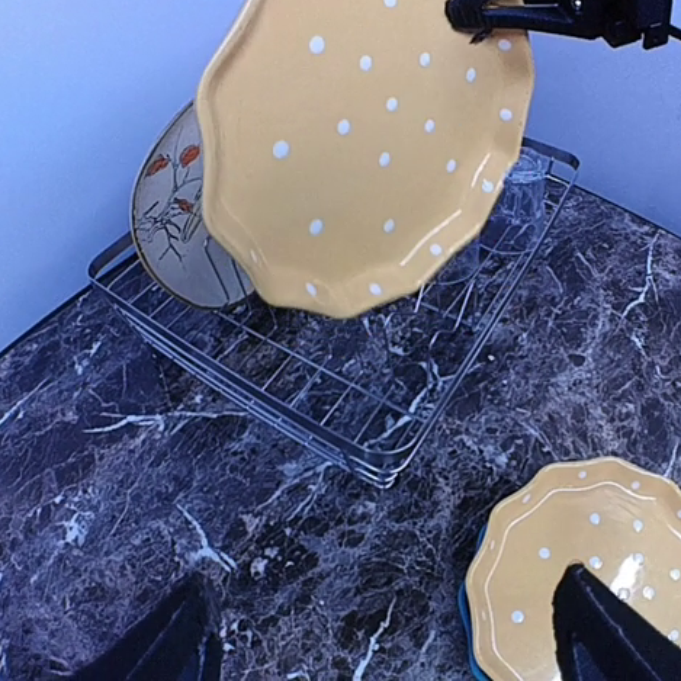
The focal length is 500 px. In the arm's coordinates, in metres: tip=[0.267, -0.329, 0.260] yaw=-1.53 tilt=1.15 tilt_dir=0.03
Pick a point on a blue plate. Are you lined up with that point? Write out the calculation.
Blue plate: at (466, 612)
Spot straight below the gripper: (381, 670)
Gap right in the image ≈ 0.053 m
Gap up in the image ≈ 0.035 m
Image right, in the arm's axes = (cos(yaw), sin(yaw)) = (cos(-1.53), sin(-1.53)) = (0.041, -0.999)
Image up, in the arm's axes = (-sin(yaw), cos(yaw)) = (0.999, 0.041)
Move = gap right × image right + gap up × image up = 0.053 × (0.041, -0.999) + 0.035 × (0.999, 0.041) = (0.037, -0.052) m
New position = tip + move = (0.267, -0.329) + (0.037, -0.052) = (0.304, -0.381) m
Length of the move = √(0.037² + (-0.052)²) = 0.064 m
Lined up (within 0.02 m)? 0.064 ≥ 0.02, so no
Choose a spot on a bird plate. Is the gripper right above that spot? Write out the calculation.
Bird plate: at (172, 217)
Spot straight below the gripper: (381, 670)
Gap right in the image ≈ -0.174 m
Gap up in the image ≈ 0.312 m
Image right, in the arm's axes = (cos(yaw), sin(yaw)) = (cos(-1.53), sin(-1.53)) = (0.041, -0.999)
Image up, in the arm's axes = (-sin(yaw), cos(yaw)) = (0.999, 0.041)
Move = gap right × image right + gap up × image up = -0.174 × (0.041, -0.999) + 0.312 × (0.999, 0.041) = (0.305, 0.187) m
New position = tip + move = (0.267, -0.329) + (0.305, 0.187) = (0.572, -0.142) m
Length of the move = √(0.305² + 0.187²) = 0.358 m
Lined up (within 0.02 m)? 0.358 ≥ 0.02, so no
